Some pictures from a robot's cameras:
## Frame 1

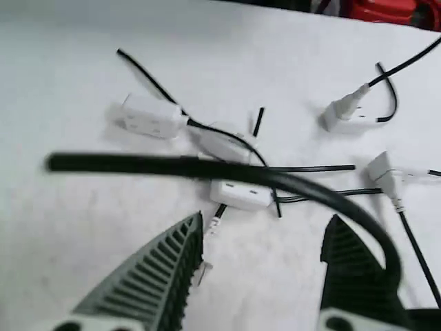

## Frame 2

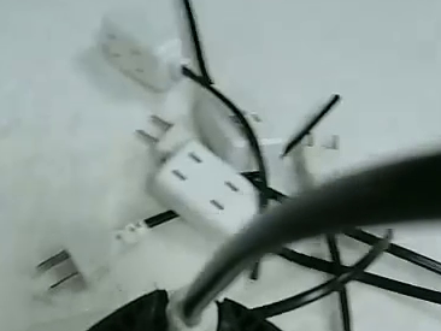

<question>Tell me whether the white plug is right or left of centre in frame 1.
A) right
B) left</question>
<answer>A)</answer>
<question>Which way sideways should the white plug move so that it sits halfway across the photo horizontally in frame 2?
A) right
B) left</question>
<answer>A)</answer>
